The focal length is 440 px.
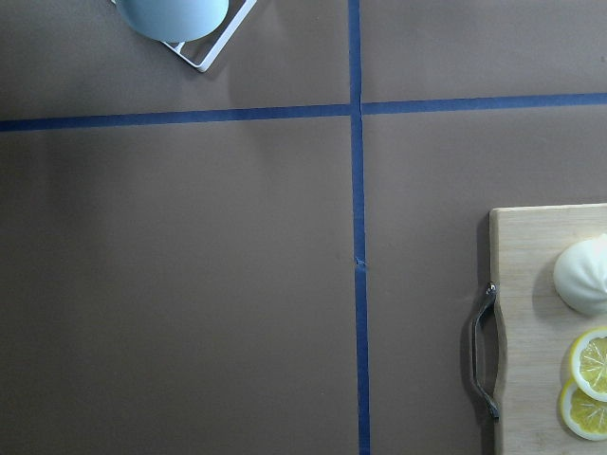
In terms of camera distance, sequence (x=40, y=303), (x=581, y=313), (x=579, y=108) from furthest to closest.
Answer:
(x=40, y=303) → (x=579, y=108) → (x=581, y=313)

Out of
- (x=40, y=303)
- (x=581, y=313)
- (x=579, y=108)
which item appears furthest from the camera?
(x=40, y=303)

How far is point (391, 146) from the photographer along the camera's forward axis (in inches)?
14.66

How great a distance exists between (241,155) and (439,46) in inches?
7.46

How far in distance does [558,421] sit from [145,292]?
0.359 metres

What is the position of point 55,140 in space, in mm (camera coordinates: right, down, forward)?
(-219, -79, 387)

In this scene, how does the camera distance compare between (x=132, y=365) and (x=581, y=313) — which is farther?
(x=132, y=365)

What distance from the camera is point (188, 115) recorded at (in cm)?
38.2

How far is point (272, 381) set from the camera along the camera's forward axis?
0.383 meters

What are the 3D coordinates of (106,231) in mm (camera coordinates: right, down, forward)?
(-173, 1, 388)

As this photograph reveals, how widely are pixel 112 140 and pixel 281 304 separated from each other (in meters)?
0.206

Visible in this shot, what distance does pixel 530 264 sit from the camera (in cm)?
35.2

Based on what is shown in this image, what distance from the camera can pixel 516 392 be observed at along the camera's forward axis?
356 millimetres

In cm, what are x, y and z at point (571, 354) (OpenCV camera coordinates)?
(21.2, 9.8, 34.8)

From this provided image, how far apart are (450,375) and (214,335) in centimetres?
20.5

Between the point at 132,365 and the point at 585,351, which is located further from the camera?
the point at 132,365

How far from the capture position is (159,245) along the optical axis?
0.386 metres

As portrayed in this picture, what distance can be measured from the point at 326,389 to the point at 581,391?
0.204m

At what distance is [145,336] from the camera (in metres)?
0.388

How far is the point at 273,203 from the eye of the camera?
1.245ft

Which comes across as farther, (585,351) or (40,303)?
(40,303)

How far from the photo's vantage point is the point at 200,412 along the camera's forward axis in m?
0.387

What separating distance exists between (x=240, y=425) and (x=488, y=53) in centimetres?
38.0
